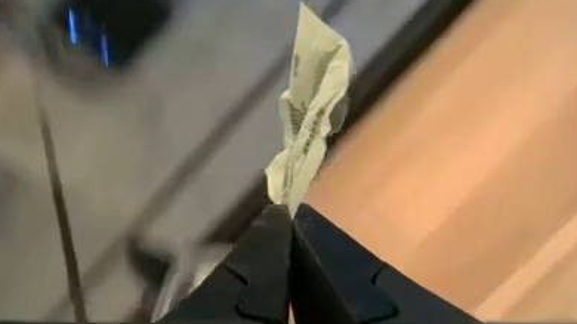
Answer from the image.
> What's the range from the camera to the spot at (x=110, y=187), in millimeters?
Roughly 2138 millimeters
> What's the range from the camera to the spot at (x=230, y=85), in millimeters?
Roughly 1967 millimeters
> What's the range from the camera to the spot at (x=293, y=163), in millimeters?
Roughly 114 millimeters
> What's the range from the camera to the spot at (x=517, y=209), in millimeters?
Roughly 272 millimeters
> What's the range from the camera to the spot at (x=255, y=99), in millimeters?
Roughly 1807 millimeters
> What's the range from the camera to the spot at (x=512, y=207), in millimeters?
Roughly 274 millimeters
